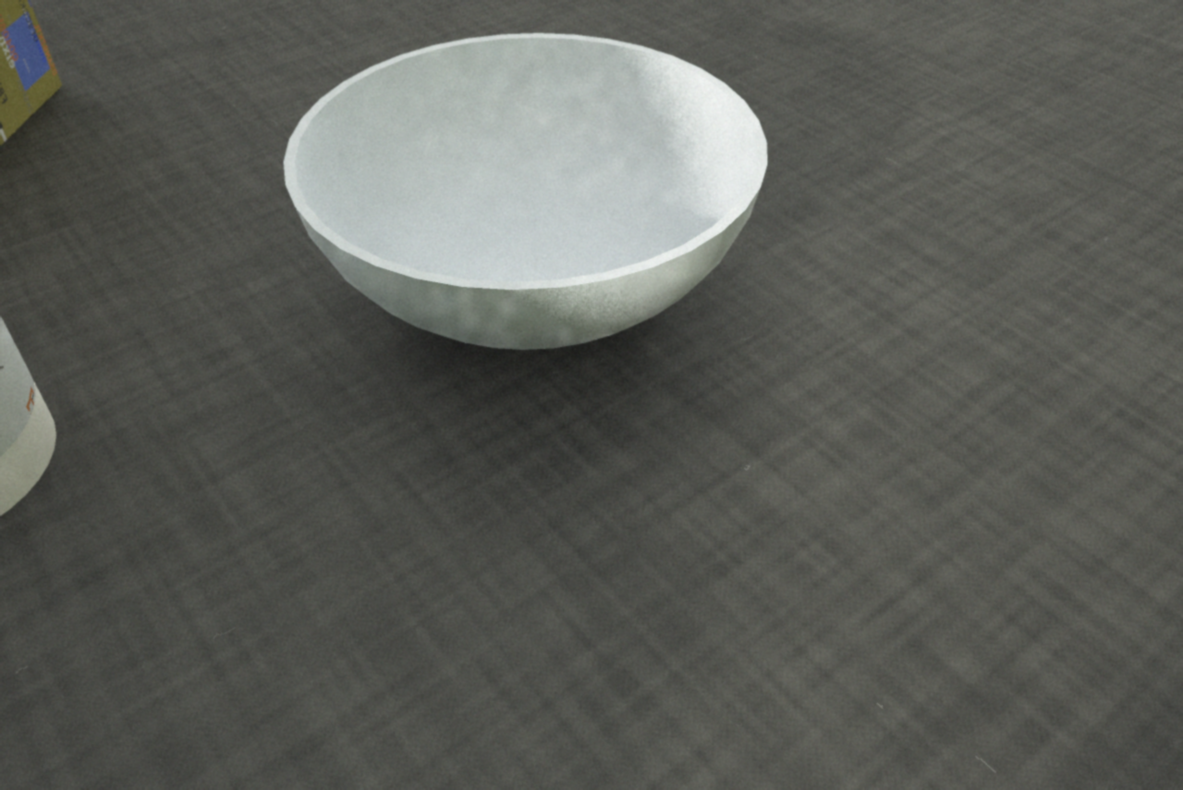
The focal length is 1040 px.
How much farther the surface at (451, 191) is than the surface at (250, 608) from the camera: 4 in.
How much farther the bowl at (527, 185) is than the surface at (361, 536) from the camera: 4 in.
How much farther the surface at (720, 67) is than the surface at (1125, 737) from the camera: 8 in.
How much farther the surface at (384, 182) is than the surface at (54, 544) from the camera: 3 in.
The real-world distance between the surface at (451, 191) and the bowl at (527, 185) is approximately 1 in.
